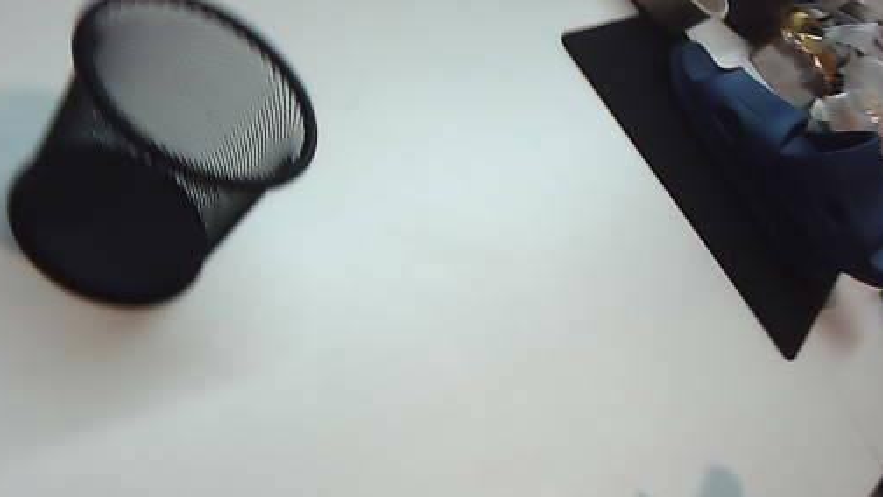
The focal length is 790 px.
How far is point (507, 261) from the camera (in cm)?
51.9
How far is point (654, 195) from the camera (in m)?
0.700
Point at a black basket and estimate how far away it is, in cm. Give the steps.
Position in the image: (184, 116)
Edges: (112, 301), (225, 12)
Apparent size = sqrt((225 - 112)^2 + (301 - 12)^2) = 310 px
True size: about 12.4 cm
Depth = focal length * true size / apparent size = 790 * 12.4 / 310 = 31.6 cm
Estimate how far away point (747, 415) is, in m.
0.626
